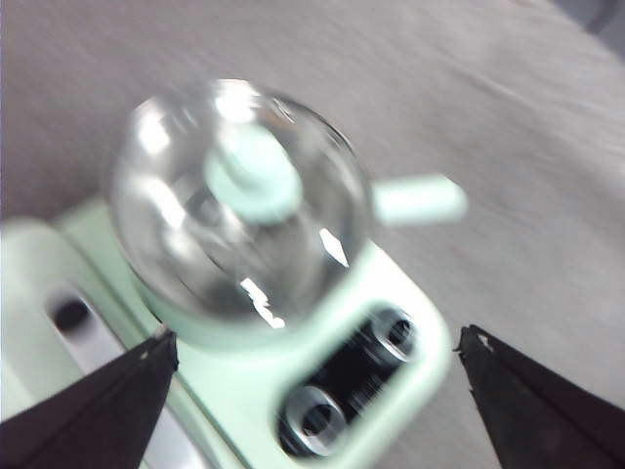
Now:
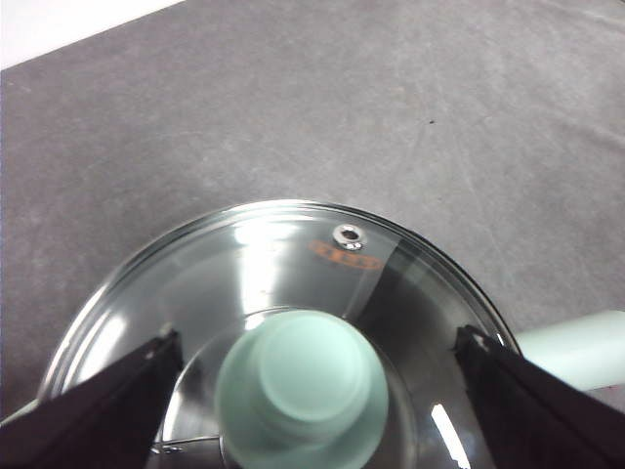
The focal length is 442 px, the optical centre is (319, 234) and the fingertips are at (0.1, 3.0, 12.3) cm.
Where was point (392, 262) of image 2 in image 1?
[307, 131]
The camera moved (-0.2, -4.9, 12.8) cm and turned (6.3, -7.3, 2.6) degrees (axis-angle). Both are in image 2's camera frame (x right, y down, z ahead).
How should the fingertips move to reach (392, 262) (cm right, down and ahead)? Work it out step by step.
Match in image 1: (307, 131)
Lens distortion: small
Without the rotation = (307, 131) rotated by (-6.3, 7.3, -2.6) degrees = (360, 180)
Parallax in y = 180 - 262 = -82 px
Pixels from centre = 180 - 234 = -54 px
Depth = (focal length * move down - pixels from centre * move ahead) / parallax = (442 * (-4.9) - (-54) * 12.8) / (-82) = (-2165.8 - (-691.2)) / (-82) = -1474.6 / (-82) = 18.0 cm
Right of the camera = (x - centre x) * depth / focal length = (392 - 319) * 18.0 / 442 = 3.0 cm
Down from the camera = (y - centre y) * depth / focal length = (262 - 234) * 18.0 / 442 = 1.1 cm
Offset = (right, down, depth) - fingertips = (3.0, 1.1, 18.0) - (0.1, 3.0, 12.3) = (2.9, -1.9, 5.7) cm
Between the fingers? no
